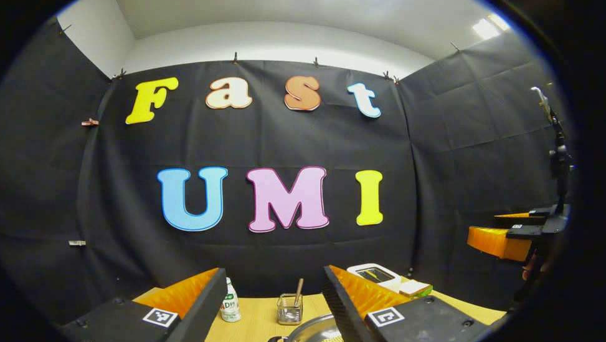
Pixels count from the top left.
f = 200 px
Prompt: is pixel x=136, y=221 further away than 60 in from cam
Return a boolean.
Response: false

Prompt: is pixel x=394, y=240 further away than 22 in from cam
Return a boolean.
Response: true

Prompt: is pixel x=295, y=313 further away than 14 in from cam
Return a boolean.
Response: true

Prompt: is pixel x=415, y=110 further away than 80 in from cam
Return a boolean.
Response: false

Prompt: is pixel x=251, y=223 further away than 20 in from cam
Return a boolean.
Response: true

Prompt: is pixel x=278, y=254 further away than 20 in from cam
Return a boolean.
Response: true

